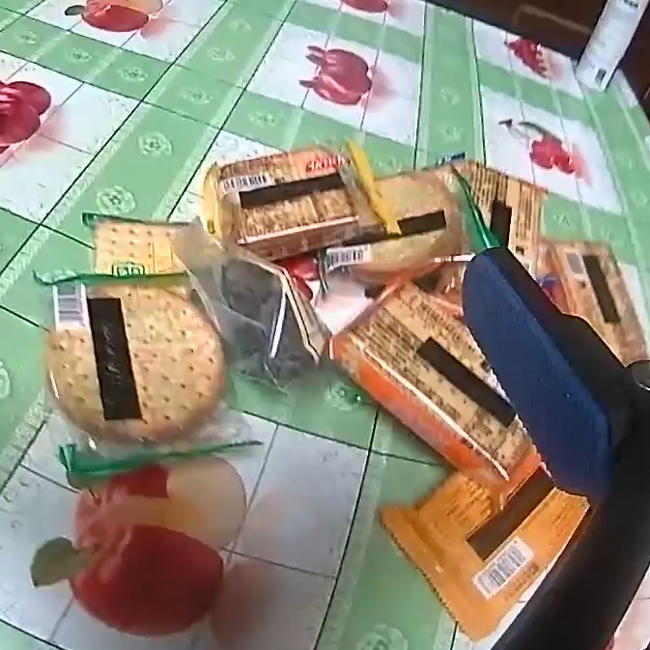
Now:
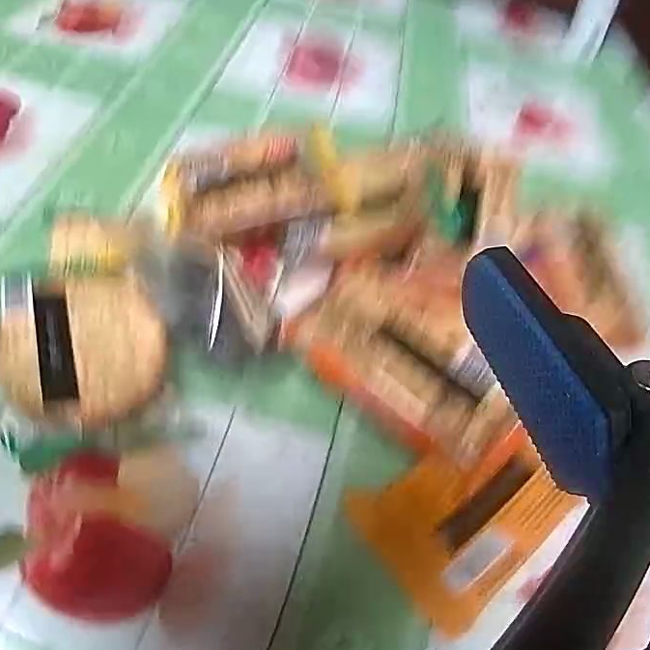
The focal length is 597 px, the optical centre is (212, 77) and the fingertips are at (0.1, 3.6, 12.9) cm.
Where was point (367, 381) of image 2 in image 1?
[408, 397]
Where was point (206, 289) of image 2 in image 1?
[267, 302]
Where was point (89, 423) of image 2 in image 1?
[150, 436]
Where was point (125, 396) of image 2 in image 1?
[184, 409]
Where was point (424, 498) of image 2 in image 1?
[457, 510]
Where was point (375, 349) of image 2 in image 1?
[416, 366]
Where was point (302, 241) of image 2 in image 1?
[343, 256]
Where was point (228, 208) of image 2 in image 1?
[271, 219]
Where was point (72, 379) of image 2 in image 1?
[132, 390]
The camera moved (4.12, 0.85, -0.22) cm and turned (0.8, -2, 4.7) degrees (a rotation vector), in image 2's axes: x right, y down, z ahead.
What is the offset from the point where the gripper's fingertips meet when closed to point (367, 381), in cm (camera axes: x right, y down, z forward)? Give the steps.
In image 1: (408, 397)
Lens distortion: too large to triangulate
Depth by eye ~ 21.5 cm
Right of the camera ~ 6.3 cm
Down from the camera ~ 12.4 cm
From the fingertips = (right, down, depth) - fingertips = (6.3, 12.4, 21.5) - (0.1, 3.6, 12.9) = (6.2, 8.8, 8.6) cm
Would the fingertips close on that exact spot? no
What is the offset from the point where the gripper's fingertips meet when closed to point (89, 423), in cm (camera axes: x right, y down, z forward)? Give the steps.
In image 1: (150, 436)
Lens distortion: too large to triangulate
Depth by eye ~ 19.6 cm
Right of the camera ~ -4.7 cm
Down from the camera ~ 13.2 cm
From the fingertips = (right, down, depth) - fingertips = (-4.7, 13.2, 19.6) - (0.1, 3.6, 12.9) = (-4.8, 9.6, 6.7) cm
Would the fingertips close on that exact spot? no
